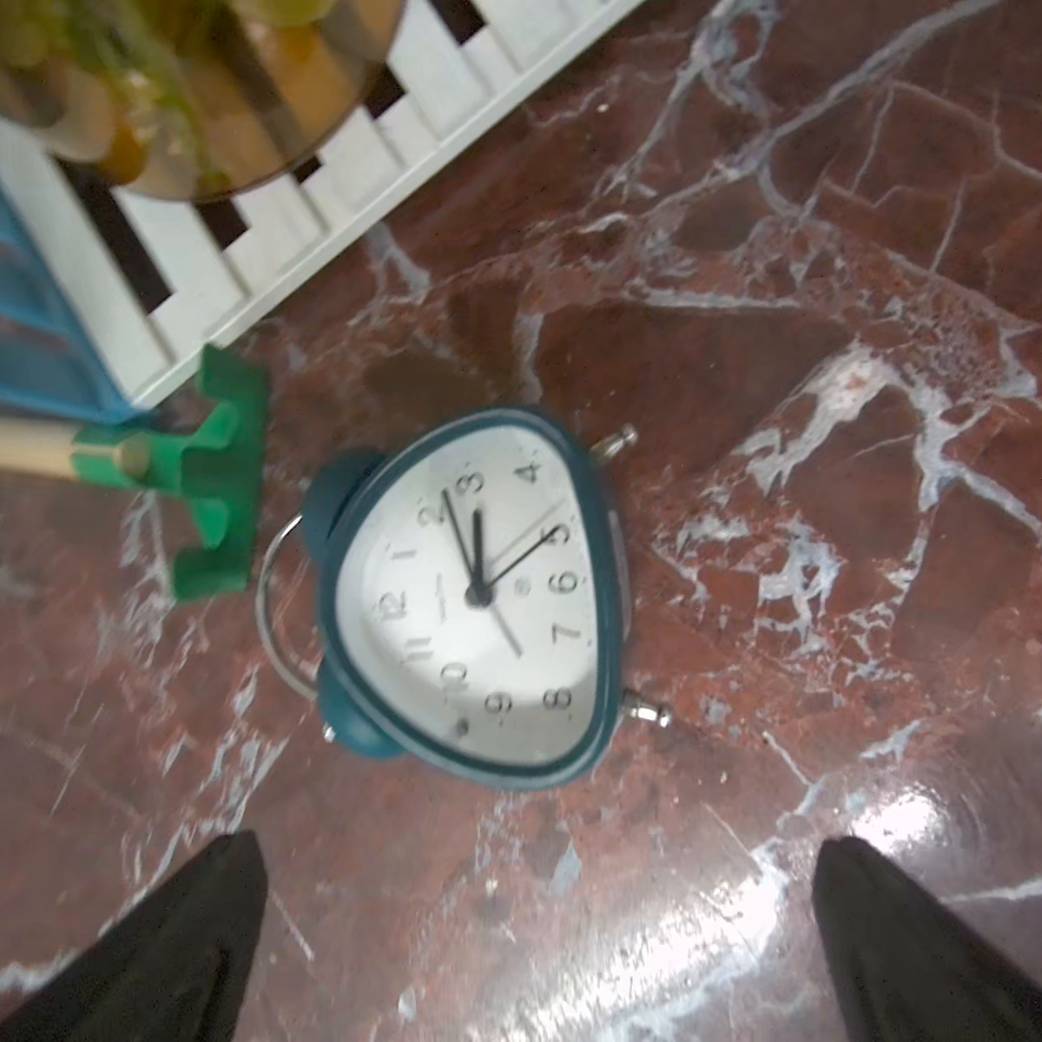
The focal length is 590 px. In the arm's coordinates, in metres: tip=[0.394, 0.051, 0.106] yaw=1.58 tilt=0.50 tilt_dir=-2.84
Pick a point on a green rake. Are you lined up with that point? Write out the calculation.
Green rake: pixel (211, 491)
Going straight down, the gripper lands at: (566, 759)
Offset right in the image ≈ -0.114 m
Offset up in the image ≈ 0.061 m
Image right, in the arm's axes = (cos(yaw), sin(yaw)) = (cos(1.58), sin(1.58)) = (-0.009, 1.000)
Image up, in the arm's axes = (-sin(yaw), cos(yaw)) = (-1.000, -0.009)
Move = offset right × image right + offset up × image up = -0.114 × (-0.009, 1.000) + 0.061 × (-1.000, -0.009) = (-0.060, -0.115) m
New position = tip + move = (0.394, 0.051) + (-0.060, -0.115) = (0.334, -0.064) m
Distance to move = √((-0.060)² + (-0.115)²) = 0.130 m
Lined up (within 0.02 m)? 0.130 ≥ 0.02, so no
